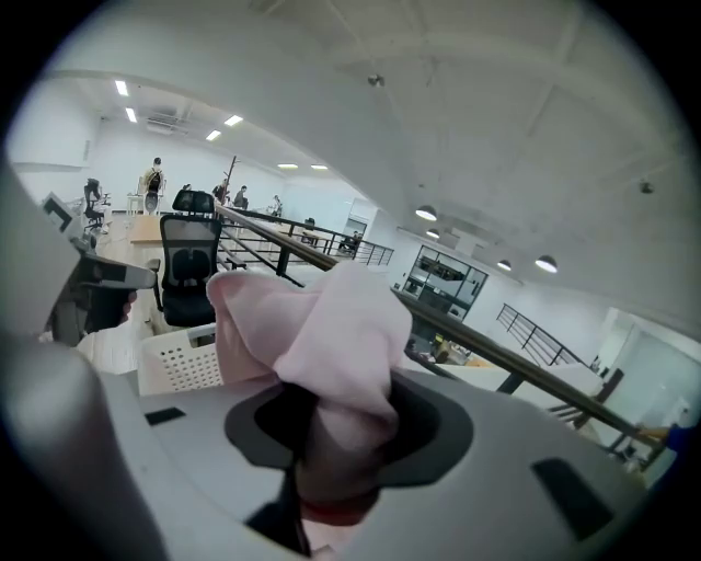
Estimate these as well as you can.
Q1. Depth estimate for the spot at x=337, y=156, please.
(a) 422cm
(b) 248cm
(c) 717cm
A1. b

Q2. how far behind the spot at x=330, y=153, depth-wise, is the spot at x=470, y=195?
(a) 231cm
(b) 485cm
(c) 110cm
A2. c

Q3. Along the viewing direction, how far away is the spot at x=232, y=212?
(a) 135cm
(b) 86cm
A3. a

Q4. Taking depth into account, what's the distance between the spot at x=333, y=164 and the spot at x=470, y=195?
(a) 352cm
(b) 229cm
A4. a

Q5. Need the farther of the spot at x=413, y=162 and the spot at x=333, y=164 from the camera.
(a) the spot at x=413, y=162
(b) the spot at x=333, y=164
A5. a

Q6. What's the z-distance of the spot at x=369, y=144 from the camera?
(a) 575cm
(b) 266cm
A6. b

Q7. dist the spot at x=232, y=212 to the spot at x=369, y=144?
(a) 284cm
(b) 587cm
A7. a

